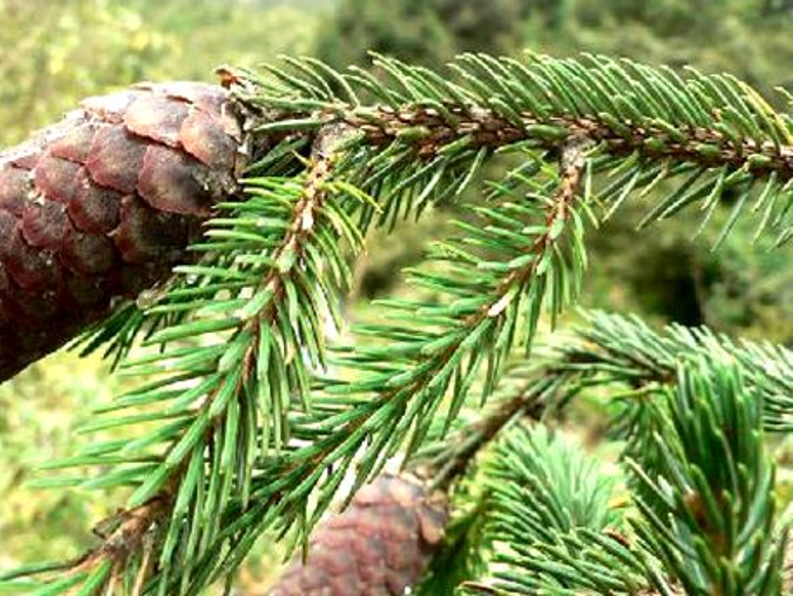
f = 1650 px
Operator: Exceeds 2.5 inches in width: the spruce branch seen at column 222, row 373? (Y/N)
Robot: N.
Operator: What is the distance between the camera and the conifer branch seen at column 421, row 368?
Robot: 10.7 inches.
Operator: What's the spatial distance between the spruce branch seen at column 222, row 373 and the conifer branch seen at column 421, row 368?
Robot: 1.3 inches.
Operator: How far does the spruce branch seen at column 222, row 373 lie from the point of view of this shot?
Robot: 10.3 inches.
